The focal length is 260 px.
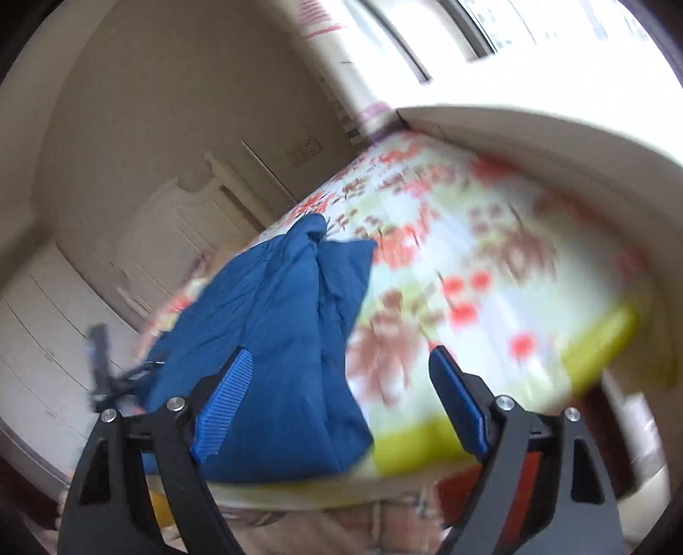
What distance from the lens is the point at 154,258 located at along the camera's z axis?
1503 millimetres

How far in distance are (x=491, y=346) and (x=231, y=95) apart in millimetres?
1433

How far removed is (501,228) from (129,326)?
9.485ft

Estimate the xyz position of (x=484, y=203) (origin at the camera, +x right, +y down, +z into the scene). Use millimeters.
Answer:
(122, -66, 196)

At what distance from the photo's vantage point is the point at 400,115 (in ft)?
1.655

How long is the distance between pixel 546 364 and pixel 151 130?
5.808ft

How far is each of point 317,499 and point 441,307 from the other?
145 millimetres

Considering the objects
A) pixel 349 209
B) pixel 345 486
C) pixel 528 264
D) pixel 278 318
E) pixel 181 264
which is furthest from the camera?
pixel 181 264

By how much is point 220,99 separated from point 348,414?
1.445 meters

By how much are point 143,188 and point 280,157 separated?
3.100 ft

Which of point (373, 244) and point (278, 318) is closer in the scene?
point (278, 318)

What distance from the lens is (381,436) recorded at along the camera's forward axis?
4.89 inches

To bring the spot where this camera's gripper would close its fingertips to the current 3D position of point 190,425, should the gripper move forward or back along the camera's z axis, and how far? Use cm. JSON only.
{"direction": "back", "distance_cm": 6.6}

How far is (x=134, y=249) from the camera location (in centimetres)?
144.9

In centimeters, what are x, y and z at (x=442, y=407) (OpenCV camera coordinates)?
(5.1, 6.4, 11.6)

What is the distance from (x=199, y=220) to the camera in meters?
1.362

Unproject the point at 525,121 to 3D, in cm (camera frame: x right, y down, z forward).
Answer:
(13.7, -11.9, 13.4)

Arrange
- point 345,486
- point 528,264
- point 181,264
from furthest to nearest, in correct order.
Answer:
point 181,264 → point 528,264 → point 345,486

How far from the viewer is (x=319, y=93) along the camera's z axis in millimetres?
1013

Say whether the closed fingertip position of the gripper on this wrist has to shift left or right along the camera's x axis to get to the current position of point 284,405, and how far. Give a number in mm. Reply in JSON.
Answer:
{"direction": "left", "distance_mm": 37}

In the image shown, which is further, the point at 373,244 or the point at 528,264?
the point at 373,244

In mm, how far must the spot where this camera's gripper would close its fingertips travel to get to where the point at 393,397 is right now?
41

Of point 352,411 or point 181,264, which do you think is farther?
point 181,264

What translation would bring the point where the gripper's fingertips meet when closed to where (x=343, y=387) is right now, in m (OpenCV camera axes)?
(0.000, 0.030, 0.029)

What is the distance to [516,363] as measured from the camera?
10.5cm

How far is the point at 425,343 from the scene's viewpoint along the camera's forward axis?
5.93 inches

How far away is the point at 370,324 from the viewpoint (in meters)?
0.190
